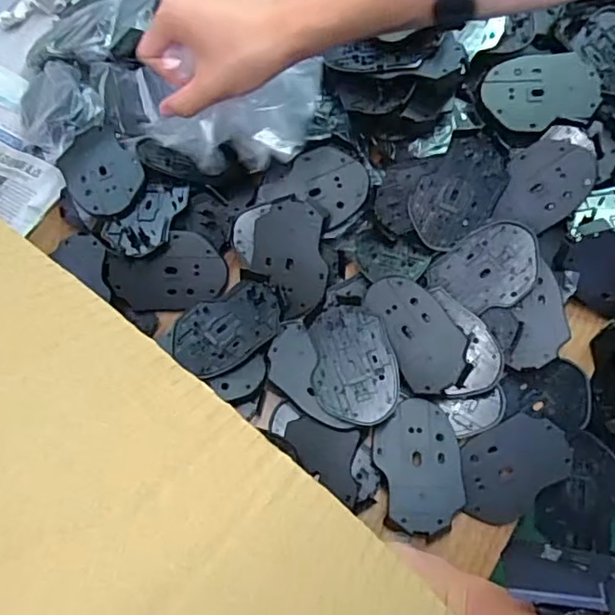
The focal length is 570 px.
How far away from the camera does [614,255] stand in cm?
52.8

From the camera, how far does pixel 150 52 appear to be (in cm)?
42.6

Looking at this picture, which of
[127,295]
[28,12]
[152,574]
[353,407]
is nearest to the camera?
[152,574]

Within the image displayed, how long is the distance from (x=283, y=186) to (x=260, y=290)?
0.108m

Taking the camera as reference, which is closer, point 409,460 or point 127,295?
point 409,460

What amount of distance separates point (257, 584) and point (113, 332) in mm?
132

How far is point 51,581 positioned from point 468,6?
15.28 inches

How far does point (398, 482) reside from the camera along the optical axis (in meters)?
0.491

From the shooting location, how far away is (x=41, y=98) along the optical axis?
617 millimetres

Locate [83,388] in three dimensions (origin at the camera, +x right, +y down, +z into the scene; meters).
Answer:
(-0.093, 0.034, 0.236)

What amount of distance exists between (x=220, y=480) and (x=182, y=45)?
32.8 centimetres

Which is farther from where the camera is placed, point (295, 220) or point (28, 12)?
point (28, 12)

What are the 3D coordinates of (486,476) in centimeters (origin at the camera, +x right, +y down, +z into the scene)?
(15.6, 14.7, 49.8)

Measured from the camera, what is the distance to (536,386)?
1.759ft

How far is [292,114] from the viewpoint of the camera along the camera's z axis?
1.490ft

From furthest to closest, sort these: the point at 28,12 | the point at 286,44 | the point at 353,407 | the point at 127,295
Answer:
the point at 28,12 > the point at 127,295 > the point at 353,407 > the point at 286,44

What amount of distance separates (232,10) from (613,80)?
0.423 m

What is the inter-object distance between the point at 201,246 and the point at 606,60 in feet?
1.546

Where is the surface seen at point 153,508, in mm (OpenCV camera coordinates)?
(-57, 74, 210)

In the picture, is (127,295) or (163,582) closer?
(163,582)

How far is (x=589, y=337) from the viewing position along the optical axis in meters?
0.549

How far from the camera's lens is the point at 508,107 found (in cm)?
55.3

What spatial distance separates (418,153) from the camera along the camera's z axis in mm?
573
